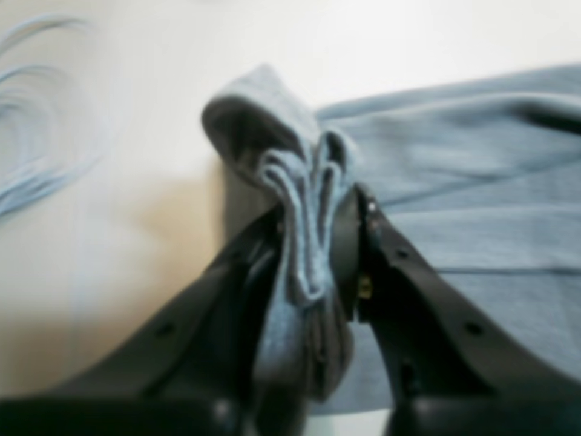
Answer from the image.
**Question:** How much distance separates the camera from the surface at 115,24 in millimeters?
**Answer:** 262mm

**Question:** Estimate depth: the surface at 575,122. In millimeters, please.
**Answer:** 194mm

**Question:** Estimate how far from the lens the surface at 547,189 is. In millimeters, please.
**Answer:** 193mm

**Question:** Could you estimate how far the surface at 462,197 is from the camera in millimeters?
**Answer:** 199mm

**Question:** Next, the distance between the surface at 575,122 and the surface at 458,142. In millimeters, please.
**Answer:** 75mm

**Question:** distance from the surface at 450,274 to the surface at 462,197 in millimeters?
**Answer:** 55mm

